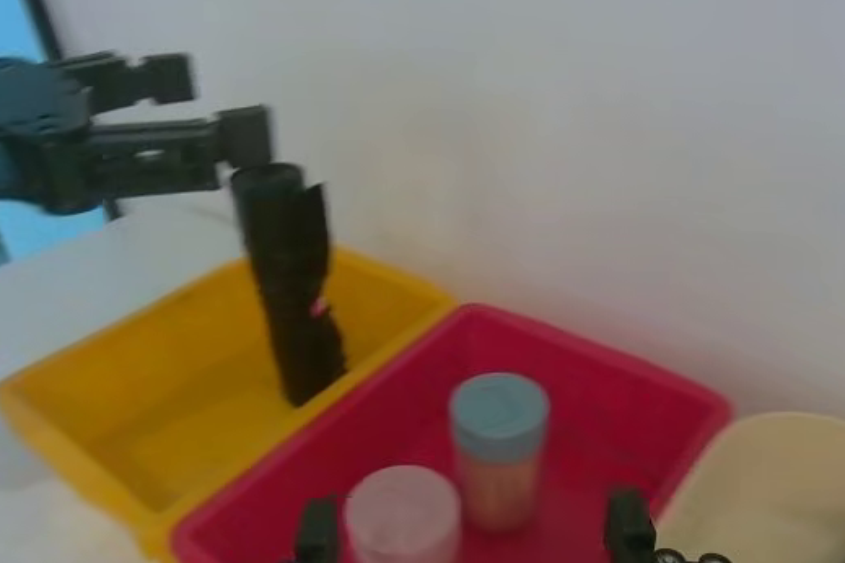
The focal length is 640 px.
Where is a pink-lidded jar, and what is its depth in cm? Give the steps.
Pixel: (402, 510)
Opposite edges: (352, 545), (458, 545)
Apparent size = 458 - 352 = 106 px
Actual size ≈ 4.8 cm
Distance from the camera = focal length · actual size / apparent size = 640 · 4.8 / 106 = 29.0 cm
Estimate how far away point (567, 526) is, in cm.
37.3
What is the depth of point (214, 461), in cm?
42.7
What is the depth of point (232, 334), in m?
0.495
